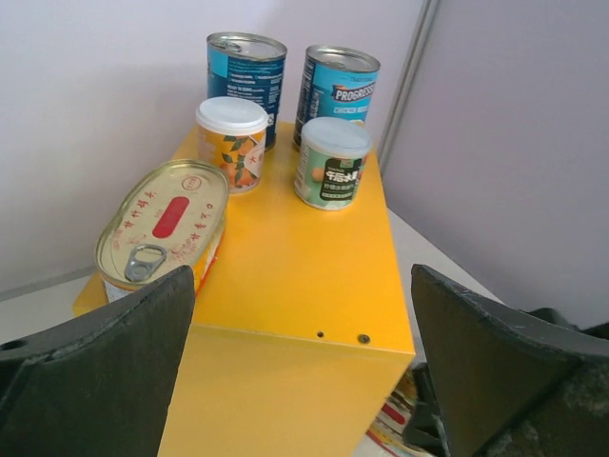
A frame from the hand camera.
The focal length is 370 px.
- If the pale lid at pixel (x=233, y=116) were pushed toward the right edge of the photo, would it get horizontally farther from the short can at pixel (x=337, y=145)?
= no
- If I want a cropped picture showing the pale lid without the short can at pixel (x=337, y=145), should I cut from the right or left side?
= right
